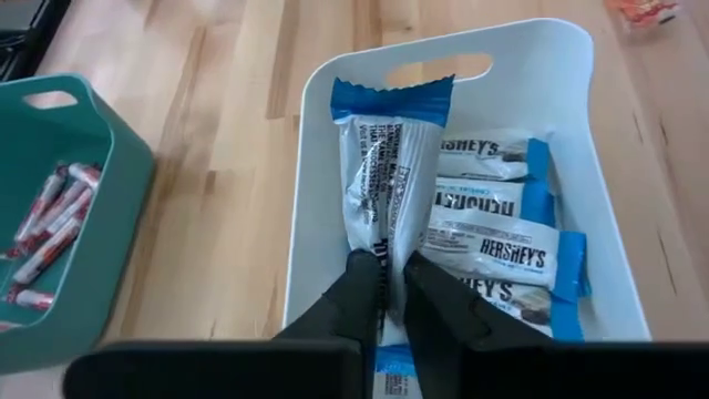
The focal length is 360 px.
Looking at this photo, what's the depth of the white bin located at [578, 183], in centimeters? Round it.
18cm
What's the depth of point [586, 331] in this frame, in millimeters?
171mm
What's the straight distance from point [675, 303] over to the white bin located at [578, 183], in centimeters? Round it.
8cm
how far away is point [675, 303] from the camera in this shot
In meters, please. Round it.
0.18m
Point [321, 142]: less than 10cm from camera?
no
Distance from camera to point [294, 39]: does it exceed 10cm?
yes
